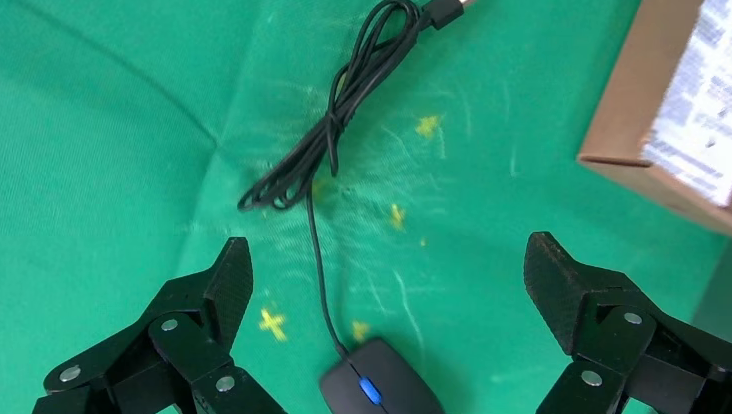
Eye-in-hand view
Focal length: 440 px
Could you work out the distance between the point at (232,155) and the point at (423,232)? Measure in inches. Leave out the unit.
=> 5.1
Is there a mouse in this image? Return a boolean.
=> True
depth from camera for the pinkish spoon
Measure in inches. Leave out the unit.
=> Not visible
